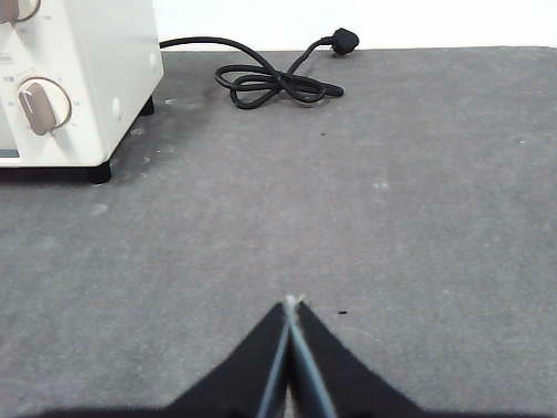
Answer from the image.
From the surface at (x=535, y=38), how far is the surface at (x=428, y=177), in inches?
16.9
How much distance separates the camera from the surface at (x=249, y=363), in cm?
9.2
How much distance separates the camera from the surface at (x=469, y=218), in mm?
366
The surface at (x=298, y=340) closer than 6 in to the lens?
Yes.
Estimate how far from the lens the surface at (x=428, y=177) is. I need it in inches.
16.5
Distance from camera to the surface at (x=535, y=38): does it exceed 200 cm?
No.
